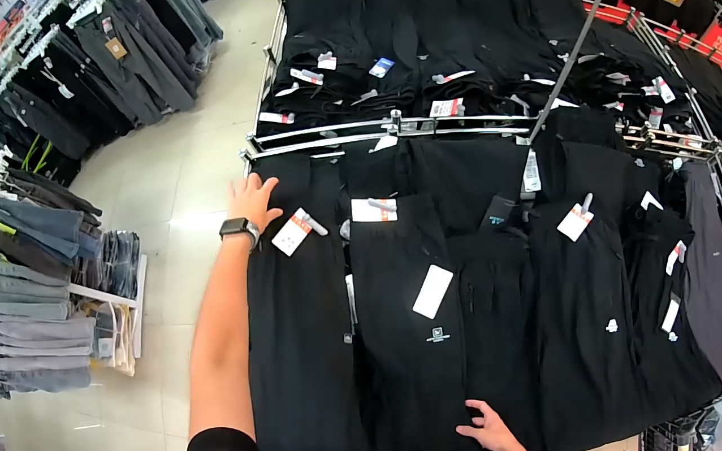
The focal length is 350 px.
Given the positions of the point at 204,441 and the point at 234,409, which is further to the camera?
the point at 234,409

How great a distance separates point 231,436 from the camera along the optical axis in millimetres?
256

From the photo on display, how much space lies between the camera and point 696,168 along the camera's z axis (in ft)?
2.070

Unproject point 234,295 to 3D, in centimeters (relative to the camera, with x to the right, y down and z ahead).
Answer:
(-16.7, 8.7, 42.8)

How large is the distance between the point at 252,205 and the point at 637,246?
2.805 feet

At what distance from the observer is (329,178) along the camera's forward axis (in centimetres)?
81.1

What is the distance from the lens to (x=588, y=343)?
1.896 feet

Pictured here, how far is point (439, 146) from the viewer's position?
737 mm

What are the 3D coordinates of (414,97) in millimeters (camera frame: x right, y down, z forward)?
(131, -334, 851)

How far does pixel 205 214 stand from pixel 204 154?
462 millimetres

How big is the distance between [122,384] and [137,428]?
0.394 m

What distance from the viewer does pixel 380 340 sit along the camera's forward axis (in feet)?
2.213

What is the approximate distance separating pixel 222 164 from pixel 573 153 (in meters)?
1.896

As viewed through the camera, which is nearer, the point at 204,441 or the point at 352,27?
the point at 204,441

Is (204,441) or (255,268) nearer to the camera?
(204,441)

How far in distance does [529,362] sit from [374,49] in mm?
1028

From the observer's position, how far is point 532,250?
64.9 cm

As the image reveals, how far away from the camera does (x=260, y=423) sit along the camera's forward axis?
1.886ft

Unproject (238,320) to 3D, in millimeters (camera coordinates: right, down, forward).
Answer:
(-155, 113, 405)

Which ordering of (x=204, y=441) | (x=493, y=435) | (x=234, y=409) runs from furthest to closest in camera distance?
1. (x=493, y=435)
2. (x=234, y=409)
3. (x=204, y=441)

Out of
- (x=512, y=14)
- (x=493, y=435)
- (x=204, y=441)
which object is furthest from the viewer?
(x=512, y=14)

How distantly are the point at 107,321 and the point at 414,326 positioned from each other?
188.4 cm

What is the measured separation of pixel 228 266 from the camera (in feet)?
1.491
